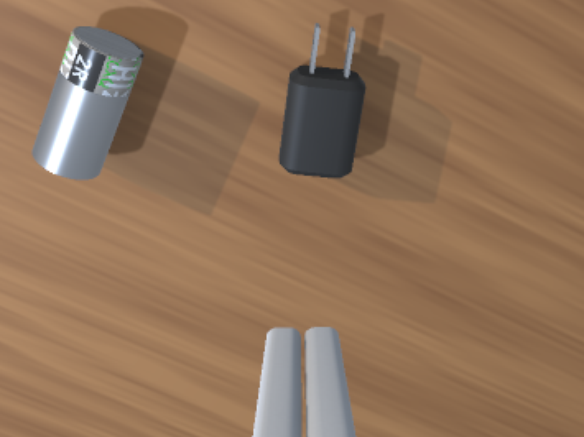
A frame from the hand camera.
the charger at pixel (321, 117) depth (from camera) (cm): 30.6
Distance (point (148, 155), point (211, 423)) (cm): 13.4
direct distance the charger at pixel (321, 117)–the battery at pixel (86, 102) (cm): 8.3
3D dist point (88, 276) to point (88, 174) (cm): 6.2
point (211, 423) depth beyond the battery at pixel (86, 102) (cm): 10.0
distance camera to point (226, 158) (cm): 33.4
